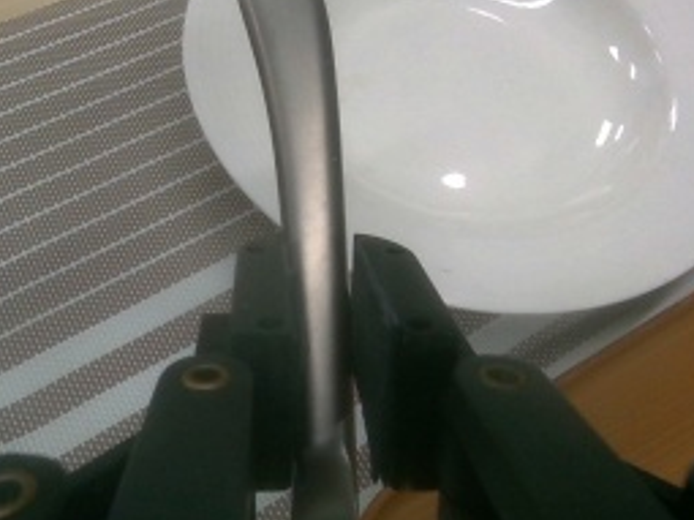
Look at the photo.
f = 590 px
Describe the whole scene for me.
A dark gripper holds a long, curved metal handle that runs up through the middle of the view. Behind it, a shiny white plate sits on a striped placemat. Part of a brown, wood-look surface shows at the lower right.

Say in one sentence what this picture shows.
A dark gripper is holding a metal utensil handle in front of a white plate on a table mat.

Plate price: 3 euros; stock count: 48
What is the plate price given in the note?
3 euros

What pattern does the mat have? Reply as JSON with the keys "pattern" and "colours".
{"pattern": "stripes", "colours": ["grey-brown", "white"]}

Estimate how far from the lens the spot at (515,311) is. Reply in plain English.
Along the camera's viewing axis, the spot at (515,311) is 18.1 cm out.

